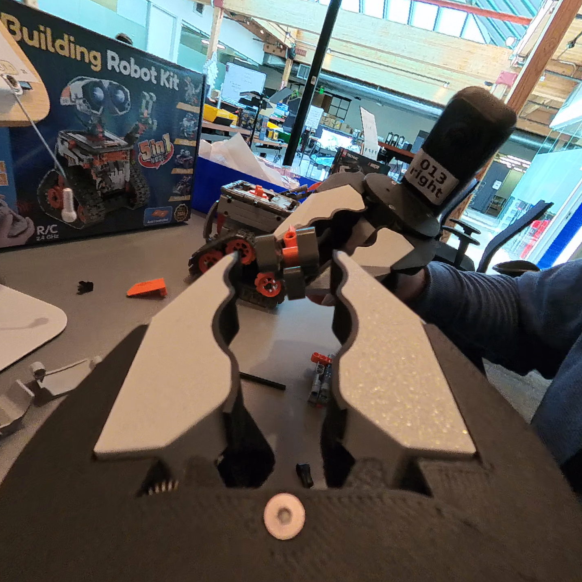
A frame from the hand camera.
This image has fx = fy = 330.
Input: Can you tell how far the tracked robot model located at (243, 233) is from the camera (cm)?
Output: 39.1 centimetres.
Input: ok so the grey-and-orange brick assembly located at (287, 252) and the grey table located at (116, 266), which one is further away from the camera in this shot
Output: The grey table.
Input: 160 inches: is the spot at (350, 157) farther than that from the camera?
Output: Nope.
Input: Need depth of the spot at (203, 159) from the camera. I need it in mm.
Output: 593 millimetres.
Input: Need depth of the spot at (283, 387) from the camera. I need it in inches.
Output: 11.7 inches.
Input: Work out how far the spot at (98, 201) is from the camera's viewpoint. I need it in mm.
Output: 412 millimetres.
